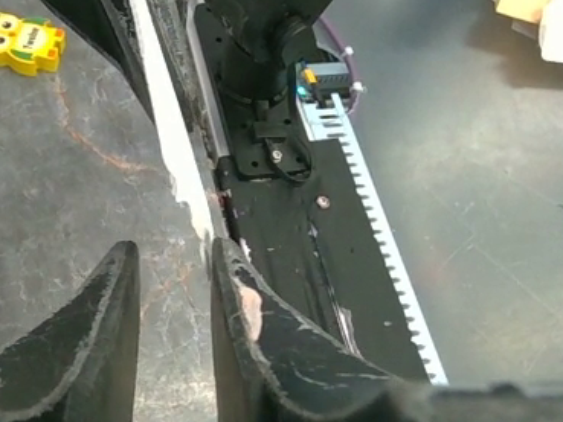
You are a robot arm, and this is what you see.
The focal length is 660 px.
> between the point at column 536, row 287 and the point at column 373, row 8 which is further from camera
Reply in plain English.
The point at column 373, row 8.
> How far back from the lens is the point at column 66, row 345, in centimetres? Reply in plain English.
8.6 centimetres from the camera.
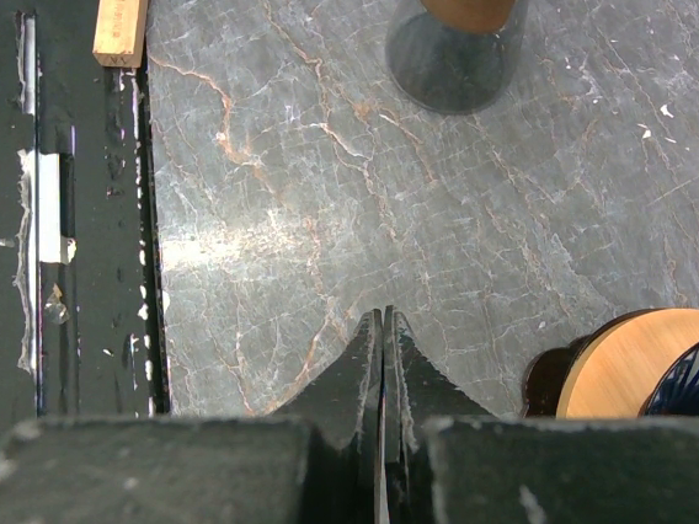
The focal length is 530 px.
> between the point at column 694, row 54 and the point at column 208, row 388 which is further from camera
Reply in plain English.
The point at column 694, row 54.
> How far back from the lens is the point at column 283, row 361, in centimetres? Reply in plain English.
31.4 centimetres from the camera.
